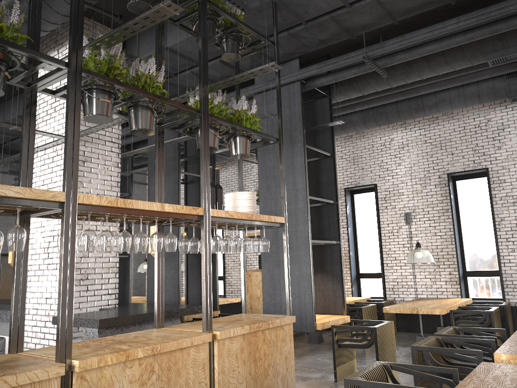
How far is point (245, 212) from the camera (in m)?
4.589
